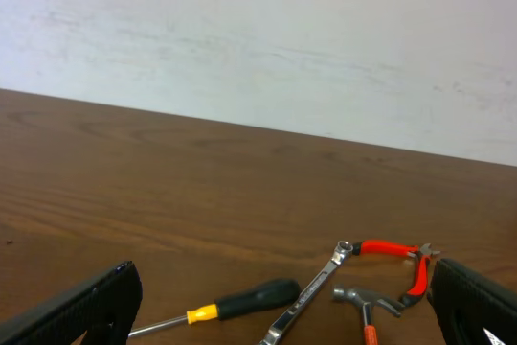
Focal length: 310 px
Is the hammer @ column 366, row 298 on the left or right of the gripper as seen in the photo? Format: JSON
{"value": "right"}

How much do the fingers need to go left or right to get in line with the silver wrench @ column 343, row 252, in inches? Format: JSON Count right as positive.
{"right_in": 2.6}

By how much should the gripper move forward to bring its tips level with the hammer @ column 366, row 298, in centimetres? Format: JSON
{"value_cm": 14.2}

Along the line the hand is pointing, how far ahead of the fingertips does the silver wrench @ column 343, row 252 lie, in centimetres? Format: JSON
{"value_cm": 19.7}

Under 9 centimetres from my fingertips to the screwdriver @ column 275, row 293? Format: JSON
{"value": false}

